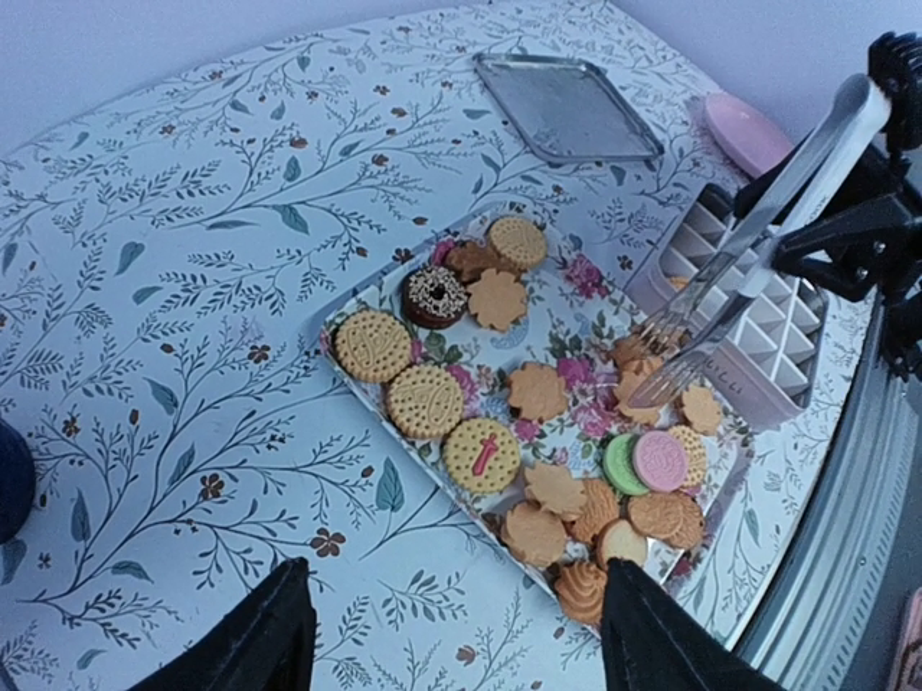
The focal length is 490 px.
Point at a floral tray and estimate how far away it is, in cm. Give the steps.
Pixel: (574, 323)
Edges: (413, 252), (600, 475)
Apparent span = sqrt((600 - 413)^2 + (475 - 252)^2) = 291 px
Actual span ≈ 20.3 cm
Depth = focal length * actual span / apparent span = 490 * 20.3 / 291 = 34.2 cm
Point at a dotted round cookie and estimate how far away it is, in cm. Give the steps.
Pixel: (372, 341)
Edges: (346, 320), (398, 372)
Apparent span = sqrt((398 - 346)^2 + (372 - 320)^2) = 74 px
Actual span ≈ 4.8 cm
Depth = focal length * actual span / apparent span = 490 * 4.8 / 74 = 31.8 cm
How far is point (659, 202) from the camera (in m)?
0.475
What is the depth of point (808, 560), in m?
0.324
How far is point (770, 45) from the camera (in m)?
0.613
